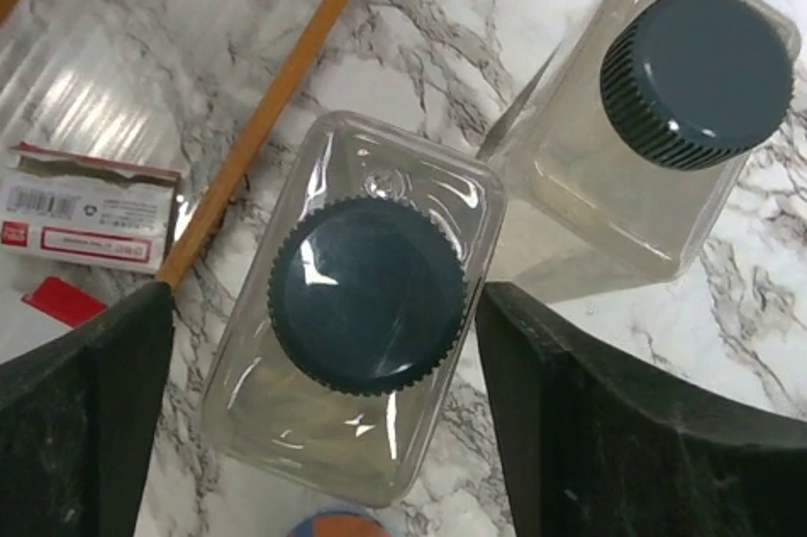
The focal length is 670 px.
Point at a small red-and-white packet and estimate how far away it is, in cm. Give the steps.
Location: (82, 226)
Opposite edges: (77, 262), (97, 157)
Size in pixels = sqrt((97 - 77)^2 + (262 - 157)^2) = 107 px
Physical size ≈ 4.4 cm
Distance from the camera = focal length * physical size / size in pixels = 670 * 4.4 / 107 = 27.6 cm
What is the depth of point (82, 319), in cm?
26.4
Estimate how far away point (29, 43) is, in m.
0.30
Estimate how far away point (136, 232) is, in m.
0.27
